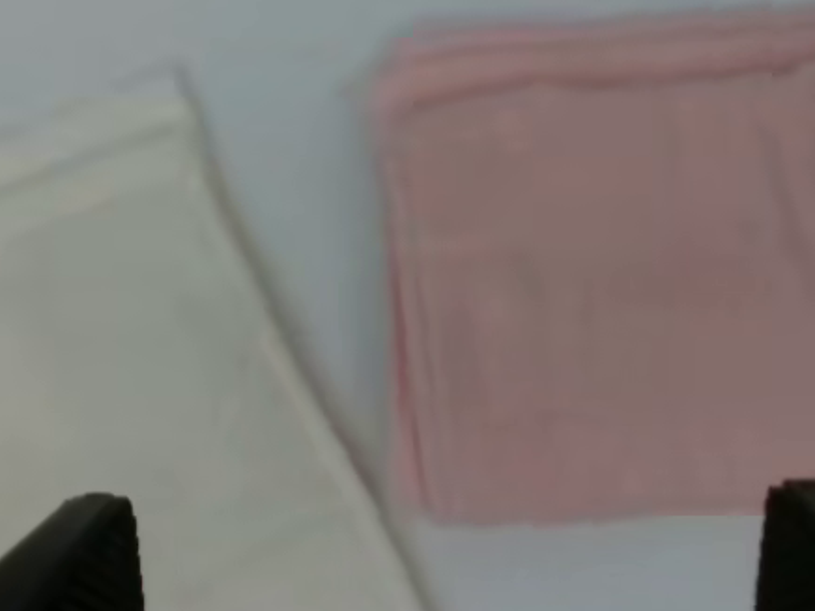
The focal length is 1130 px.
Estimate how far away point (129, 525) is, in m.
0.116
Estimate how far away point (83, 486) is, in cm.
28.3
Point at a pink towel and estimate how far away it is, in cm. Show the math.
Position in the image: (694, 264)
Opposite edges: (688, 15), (714, 511)
Size in pixels = sqrt((714 - 688)^2 + (511 - 15)^2) = 497 px
True size: about 12.4 cm
Distance from the camera = focal length * true size / size in pixels = 1130 * 12.4 / 497 = 28.2 cm
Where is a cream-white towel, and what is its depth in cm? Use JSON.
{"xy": [40, 361], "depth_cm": 28.7}
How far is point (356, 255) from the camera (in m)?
0.289
